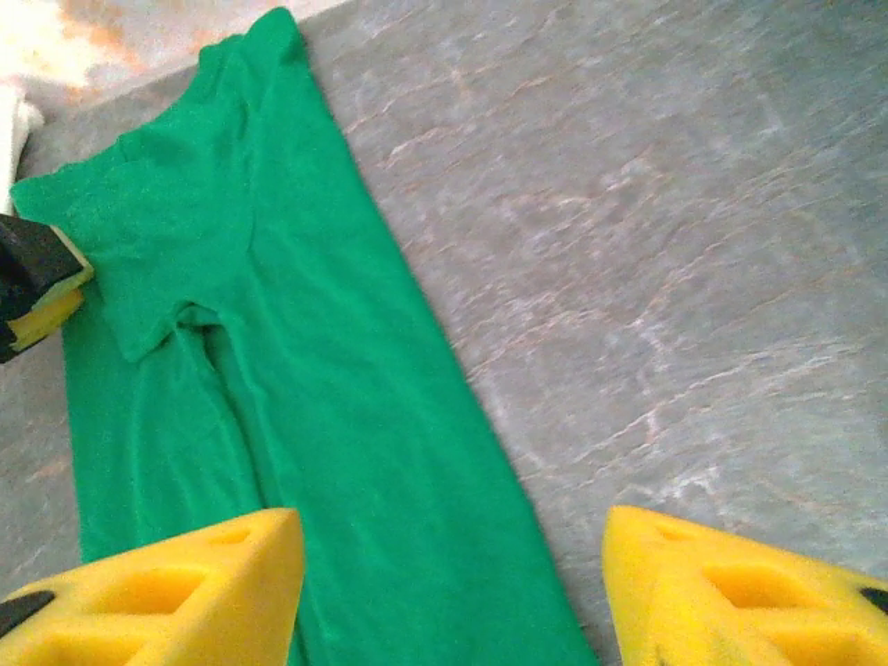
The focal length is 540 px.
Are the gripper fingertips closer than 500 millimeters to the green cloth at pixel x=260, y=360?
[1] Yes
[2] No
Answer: 1
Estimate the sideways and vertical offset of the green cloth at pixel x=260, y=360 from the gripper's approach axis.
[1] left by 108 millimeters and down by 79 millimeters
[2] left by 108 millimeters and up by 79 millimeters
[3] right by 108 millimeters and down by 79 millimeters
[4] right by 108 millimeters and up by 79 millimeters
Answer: 1
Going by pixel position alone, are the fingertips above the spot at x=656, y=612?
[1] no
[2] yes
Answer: 2
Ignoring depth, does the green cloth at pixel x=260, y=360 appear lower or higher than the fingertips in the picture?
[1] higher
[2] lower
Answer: 1
